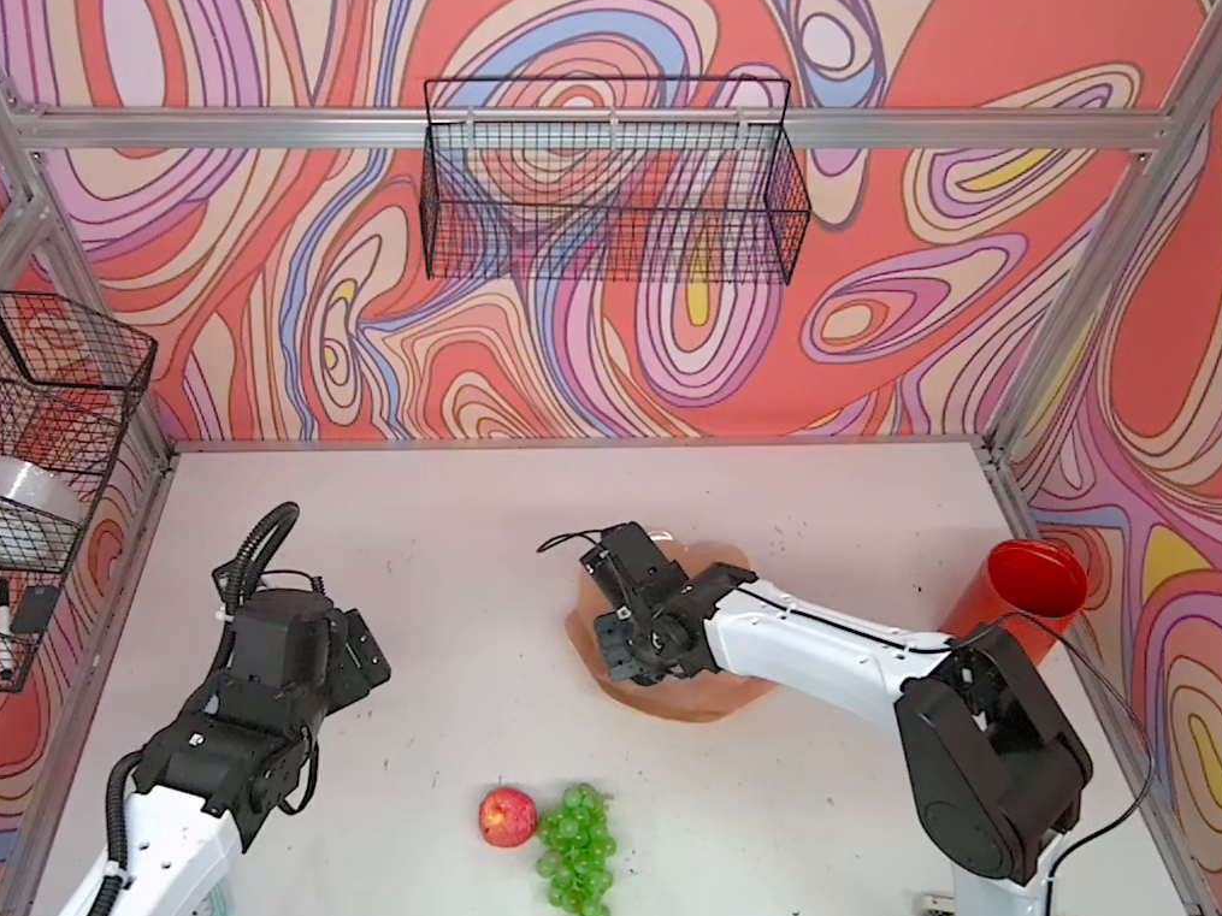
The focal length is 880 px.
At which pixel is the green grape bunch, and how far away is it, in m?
(574, 834), 0.825 m
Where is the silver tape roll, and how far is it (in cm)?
(4, 512), 71.2 cm
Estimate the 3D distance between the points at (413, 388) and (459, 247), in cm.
22.1
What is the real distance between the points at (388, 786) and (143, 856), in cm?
45.2
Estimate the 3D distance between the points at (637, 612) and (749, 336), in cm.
54.3
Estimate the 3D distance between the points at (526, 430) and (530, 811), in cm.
58.2
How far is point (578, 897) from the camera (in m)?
0.809
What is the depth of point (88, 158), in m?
0.952
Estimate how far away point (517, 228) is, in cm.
104.0
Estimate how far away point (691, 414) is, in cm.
125.1
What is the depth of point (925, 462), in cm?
125.6
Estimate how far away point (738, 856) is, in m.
0.877
